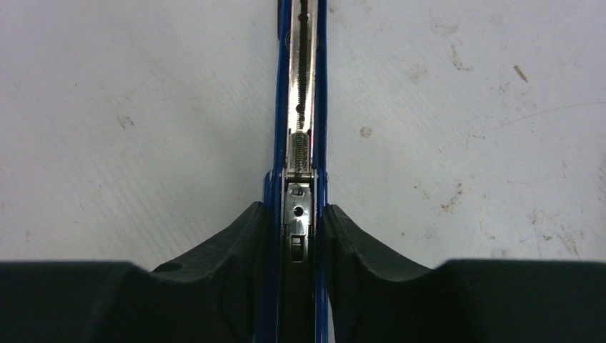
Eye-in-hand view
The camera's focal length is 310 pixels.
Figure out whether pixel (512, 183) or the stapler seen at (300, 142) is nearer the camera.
the stapler seen at (300, 142)
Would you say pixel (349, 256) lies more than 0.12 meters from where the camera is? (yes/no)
no
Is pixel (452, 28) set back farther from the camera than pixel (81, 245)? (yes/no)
yes
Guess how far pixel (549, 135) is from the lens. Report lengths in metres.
0.187 meters
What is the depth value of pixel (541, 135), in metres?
0.186 meters
